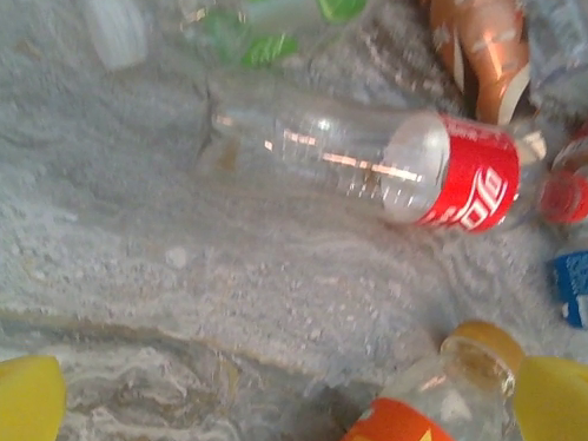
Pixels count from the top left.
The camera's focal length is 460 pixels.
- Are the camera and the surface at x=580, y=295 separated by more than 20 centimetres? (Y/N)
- Y.
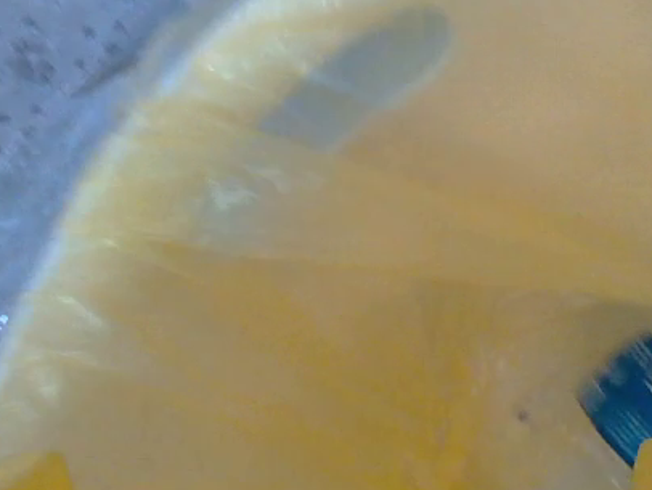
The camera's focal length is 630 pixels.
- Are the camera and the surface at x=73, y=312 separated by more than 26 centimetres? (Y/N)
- N.
